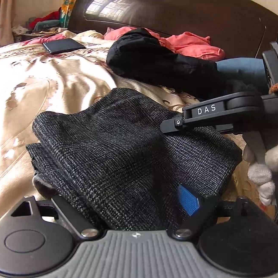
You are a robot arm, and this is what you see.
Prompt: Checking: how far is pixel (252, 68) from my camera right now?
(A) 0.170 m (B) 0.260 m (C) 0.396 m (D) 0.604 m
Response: (C)

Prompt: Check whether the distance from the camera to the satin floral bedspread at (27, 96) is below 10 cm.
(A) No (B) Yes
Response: (A)

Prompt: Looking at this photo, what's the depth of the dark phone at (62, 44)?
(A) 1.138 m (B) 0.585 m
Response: (B)

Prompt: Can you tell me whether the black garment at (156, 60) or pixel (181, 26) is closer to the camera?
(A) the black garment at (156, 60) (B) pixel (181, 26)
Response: (A)

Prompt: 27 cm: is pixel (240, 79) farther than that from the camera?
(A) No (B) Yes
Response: (B)

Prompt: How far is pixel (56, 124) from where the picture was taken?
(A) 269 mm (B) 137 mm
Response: (B)

